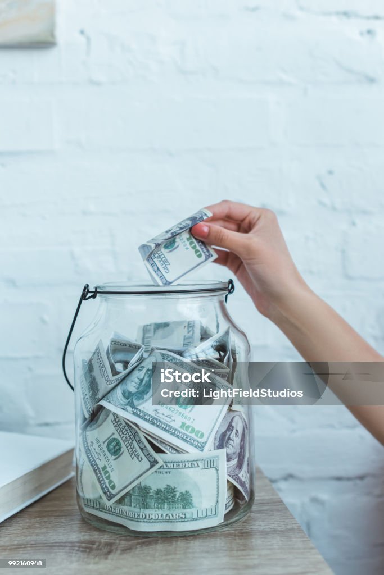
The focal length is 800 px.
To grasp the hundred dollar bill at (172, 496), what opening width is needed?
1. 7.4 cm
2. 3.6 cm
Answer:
1
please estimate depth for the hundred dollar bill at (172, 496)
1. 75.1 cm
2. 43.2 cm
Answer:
1
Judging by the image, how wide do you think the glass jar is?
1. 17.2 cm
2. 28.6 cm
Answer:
1
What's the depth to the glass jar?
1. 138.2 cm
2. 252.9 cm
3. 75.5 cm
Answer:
3
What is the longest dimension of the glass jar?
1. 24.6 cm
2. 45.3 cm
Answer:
1
